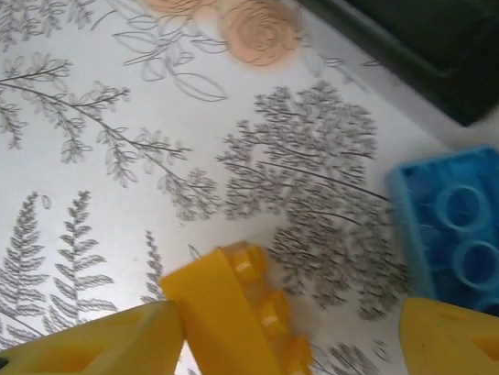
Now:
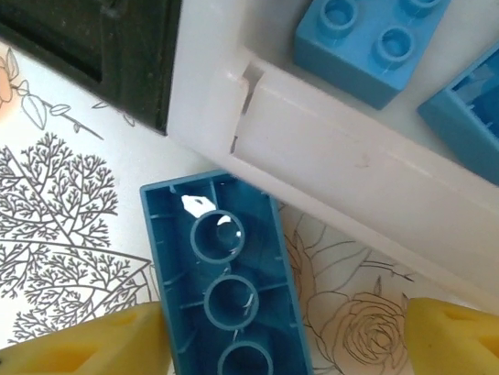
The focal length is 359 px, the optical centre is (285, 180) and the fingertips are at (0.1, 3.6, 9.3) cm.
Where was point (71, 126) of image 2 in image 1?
[341, 78]
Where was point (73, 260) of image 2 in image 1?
[330, 192]
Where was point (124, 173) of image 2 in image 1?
[384, 125]
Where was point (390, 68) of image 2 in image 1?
out of view
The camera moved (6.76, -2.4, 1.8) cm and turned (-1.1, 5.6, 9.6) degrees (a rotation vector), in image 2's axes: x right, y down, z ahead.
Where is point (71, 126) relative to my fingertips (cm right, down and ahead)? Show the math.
Match in image 1: (341, 78)
Lens distortion: small
Without the rotation = (341, 78) rotated by (1.1, -5.6, -9.6) degrees = (288, 66)
Disparity in x = 288 - 71 = 217 px
Pixels from centre = 288 - 285 = 3 px
Depth = (focal length * move right - pixels from centre * move ahead) / disparity = (359 * 6.76 - 3 * 1.8) / 217 = (2426.84 - 5.4) / 217 = 2421.44 / 217 = 11.2 cm
Right of the camera = (x - centre x) * depth / focal length = (71 - 285) * 11.2 / 359 = -6.7 cm
Down from the camera = (y - centre y) * depth / focal length = (126 - 180) * 11.2 / 359 = -1.7 cm
Offset = (right, down, depth) - fingertips = (-6.7, -1.7, 11.2) - (0.1, 3.6, 9.3) = (-6.8, -5.3, 1.9) cm
Would closing now pinch that exact spot? no
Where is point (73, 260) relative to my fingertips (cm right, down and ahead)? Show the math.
Match in image 1: (330, 192)
Lens distortion: small
Without the rotation = (330, 192) rotated by (1.1, -5.6, -9.6) degrees = (296, 180)
Disparity in x = 296 - 73 = 223 px
Pixels from centre = 296 - 285 = 11 px
Depth = (focal length * move right - pixels from centre * move ahead) / disparity = (359 * 6.76 - 11 * 1.8) / 223 = (2426.84 - 19.8) / 223 = 2407.04 / 223 = 10.8 cm
Right of the camera ~ -6.5 cm
Down from the camera ~ 2.5 cm
Offset = (right, down, depth) - fingertips = (-6.5, 2.5, 10.8) - (0.1, 3.6, 9.3) = (-6.6, -1.1, 1.5) cm
Would closing now pinch that exact spot? no
